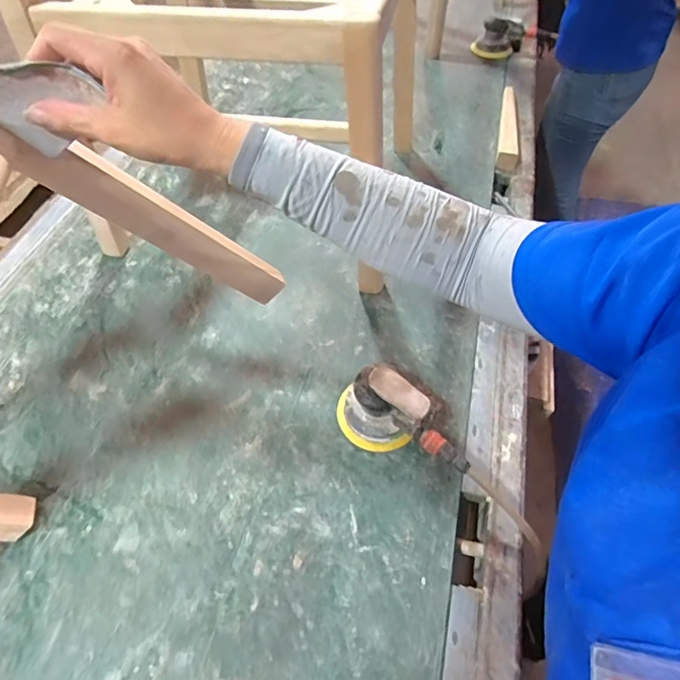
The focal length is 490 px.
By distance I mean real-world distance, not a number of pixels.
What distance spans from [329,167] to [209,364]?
0.52 meters

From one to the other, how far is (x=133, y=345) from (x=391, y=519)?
486 millimetres

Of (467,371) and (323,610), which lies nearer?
(323,610)

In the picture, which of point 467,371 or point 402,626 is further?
point 467,371

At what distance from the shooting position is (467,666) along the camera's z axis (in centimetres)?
56.0

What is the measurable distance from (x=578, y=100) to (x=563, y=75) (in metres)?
0.09

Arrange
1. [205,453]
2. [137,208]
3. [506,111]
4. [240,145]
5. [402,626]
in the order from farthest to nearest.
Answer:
1. [506,111]
2. [205,453]
3. [402,626]
4. [137,208]
5. [240,145]

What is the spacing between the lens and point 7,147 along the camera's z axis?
336 mm

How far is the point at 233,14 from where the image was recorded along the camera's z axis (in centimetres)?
52.6

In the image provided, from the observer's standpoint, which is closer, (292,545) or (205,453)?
(292,545)

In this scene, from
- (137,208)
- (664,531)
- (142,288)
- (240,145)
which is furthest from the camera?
(142,288)

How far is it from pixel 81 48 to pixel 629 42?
1.39m

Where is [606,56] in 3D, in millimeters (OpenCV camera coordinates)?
(709, -755, 1203)

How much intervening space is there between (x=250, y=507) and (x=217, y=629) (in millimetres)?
133

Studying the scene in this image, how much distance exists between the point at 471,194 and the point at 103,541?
0.91 metres

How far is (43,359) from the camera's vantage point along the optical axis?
32.03 inches

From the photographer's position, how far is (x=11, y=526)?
24.78 inches

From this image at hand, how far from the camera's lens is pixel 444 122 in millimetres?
1194

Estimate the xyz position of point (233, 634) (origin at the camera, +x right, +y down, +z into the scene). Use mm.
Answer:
(-116, 325, 584)

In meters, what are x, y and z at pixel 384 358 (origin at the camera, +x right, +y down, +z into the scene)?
(0.073, 0.027, 0.788)

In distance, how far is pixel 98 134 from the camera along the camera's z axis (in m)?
0.32

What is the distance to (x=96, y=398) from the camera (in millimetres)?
766

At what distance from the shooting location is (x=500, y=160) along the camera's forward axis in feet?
3.54
